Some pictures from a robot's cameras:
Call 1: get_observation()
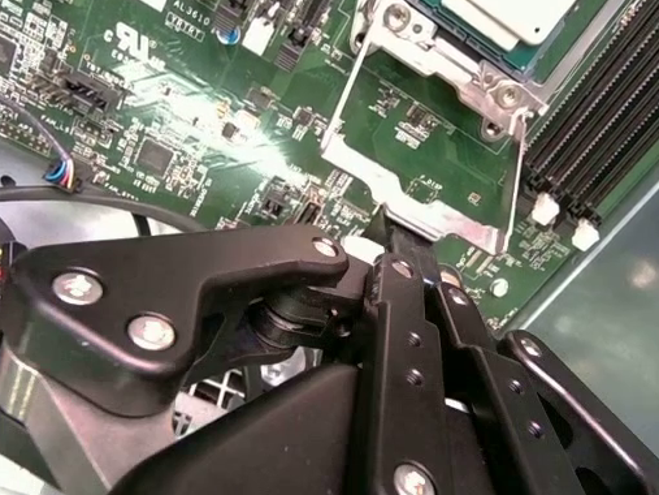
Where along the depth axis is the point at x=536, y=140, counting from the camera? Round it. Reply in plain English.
The depth of the point at x=536, y=140 is 7in.
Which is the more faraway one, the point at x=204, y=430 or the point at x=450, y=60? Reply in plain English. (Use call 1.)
Given the point at x=204, y=430 and the point at x=450, y=60, the farther one from the lens is the point at x=450, y=60.
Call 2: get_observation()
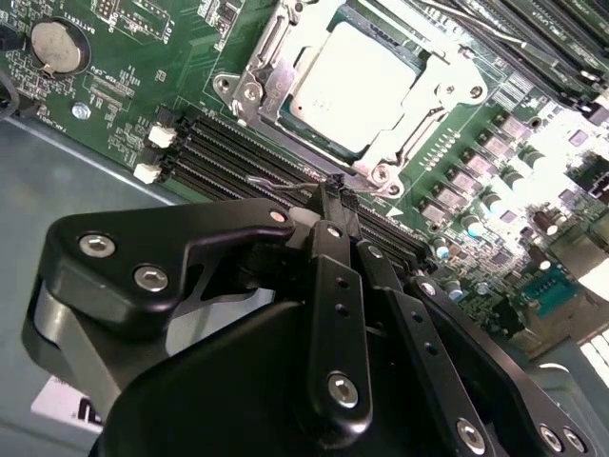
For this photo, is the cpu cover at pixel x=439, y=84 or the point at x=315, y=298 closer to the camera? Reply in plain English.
Of the cpu cover at pixel x=439, y=84 and the point at x=315, y=298, the lower depth value goes to the point at x=315, y=298.
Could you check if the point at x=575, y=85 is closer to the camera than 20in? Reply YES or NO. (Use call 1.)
YES
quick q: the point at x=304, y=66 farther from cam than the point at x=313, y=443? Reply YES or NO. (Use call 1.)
YES
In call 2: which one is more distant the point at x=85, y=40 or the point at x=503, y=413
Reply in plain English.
Seen from the camera, of the point at x=85, y=40 and the point at x=503, y=413 the further one is the point at x=85, y=40.
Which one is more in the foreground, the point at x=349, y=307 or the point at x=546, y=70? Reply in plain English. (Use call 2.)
Comparing the point at x=349, y=307 with the point at x=546, y=70, the nearer to the camera is the point at x=349, y=307.
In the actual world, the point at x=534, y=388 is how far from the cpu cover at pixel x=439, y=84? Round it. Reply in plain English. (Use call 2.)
The distance of the point at x=534, y=388 from the cpu cover at pixel x=439, y=84 is about 5in.
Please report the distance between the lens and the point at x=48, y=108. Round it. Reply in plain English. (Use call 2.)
The point at x=48, y=108 is at a depth of 7in.
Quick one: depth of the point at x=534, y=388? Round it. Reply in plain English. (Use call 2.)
From where the picture was taken, the point at x=534, y=388 is about 4in away.
